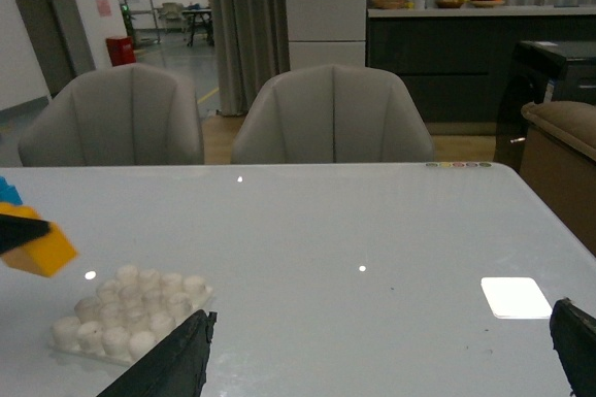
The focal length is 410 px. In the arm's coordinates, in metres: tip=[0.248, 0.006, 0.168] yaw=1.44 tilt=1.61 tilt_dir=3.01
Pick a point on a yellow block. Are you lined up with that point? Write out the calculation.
Yellow block: at (38, 252)
Going straight down, the gripper lands: below the image
Gap right in the image ≈ -0.245 m
Gap up in the image ≈ 0.198 m
Image right, in the arm's axes = (cos(yaw), sin(yaw)) = (cos(1.44), sin(1.44)) = (0.130, 0.991)
Image up, in the arm's axes = (-sin(yaw), cos(yaw)) = (-0.991, 0.130)
Move = gap right × image right + gap up × image up = -0.245 × (0.130, 0.991) + 0.198 × (-0.991, 0.130) = (-0.228, -0.217) m
Target = tip + move = (0.248, 0.006) + (-0.228, -0.217) = (0.020, -0.211) m
Distance to move = √((-0.228)² + (-0.217)²) = 0.315 m
Lined up (within 0.02 m)? 0.315 ≥ 0.02, so no
